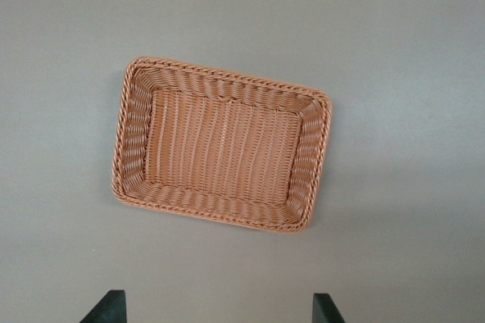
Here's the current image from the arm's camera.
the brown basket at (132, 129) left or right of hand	left
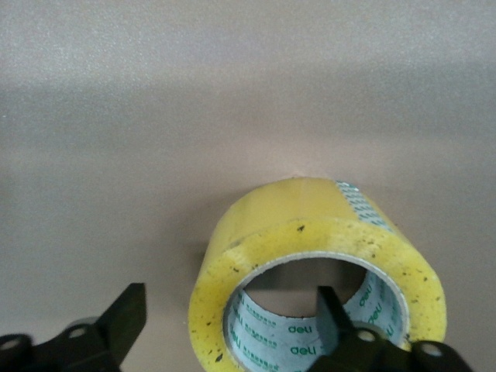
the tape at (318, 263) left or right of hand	right
